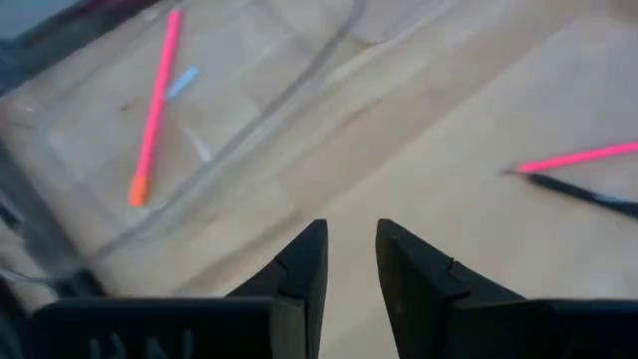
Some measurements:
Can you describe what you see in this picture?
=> My black gripper is open above a light brown surface, with a clear container holding a pink stick with an orange end at the upper left, and a pink stick and a dark one at the right.
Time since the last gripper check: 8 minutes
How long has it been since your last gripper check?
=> 8 minutes
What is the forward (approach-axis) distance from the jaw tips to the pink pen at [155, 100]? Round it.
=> about 8 inches
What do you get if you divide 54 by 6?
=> Dividing 54 by 6 gives 9.
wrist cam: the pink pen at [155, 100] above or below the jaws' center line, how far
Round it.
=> 1 inch up
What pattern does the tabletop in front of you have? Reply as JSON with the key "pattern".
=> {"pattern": "wood-like bands in lighter and darker tan"}
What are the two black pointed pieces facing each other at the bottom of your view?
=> My gripper's fingers
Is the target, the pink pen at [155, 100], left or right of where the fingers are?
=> left
